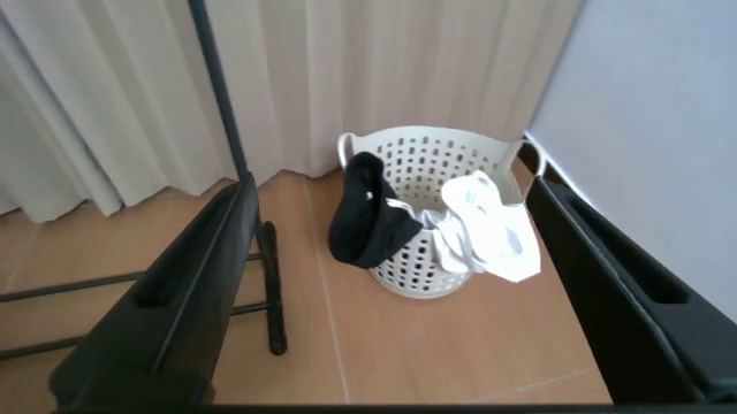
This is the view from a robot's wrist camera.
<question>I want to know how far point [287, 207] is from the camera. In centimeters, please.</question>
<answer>About 124.8 cm.</answer>
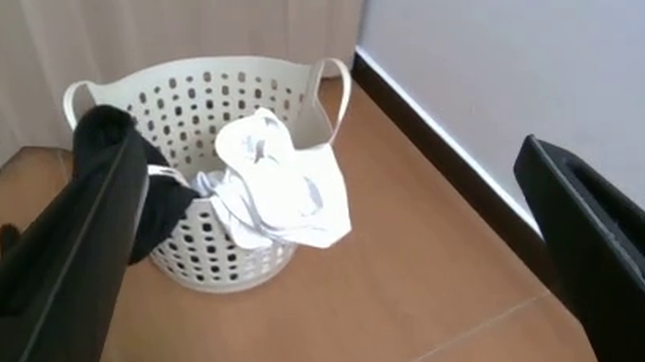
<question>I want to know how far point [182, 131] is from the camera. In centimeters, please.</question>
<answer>About 107.3 cm.</answer>
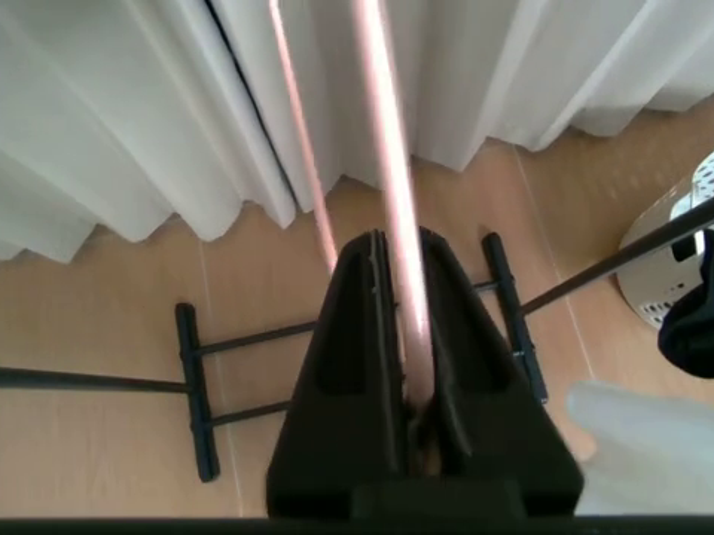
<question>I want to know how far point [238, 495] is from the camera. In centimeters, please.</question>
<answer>About 107.4 cm.</answer>
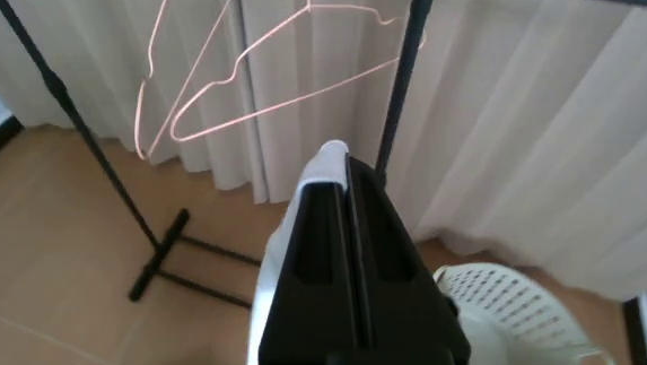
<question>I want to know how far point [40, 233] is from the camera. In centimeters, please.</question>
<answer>About 149.2 cm.</answer>
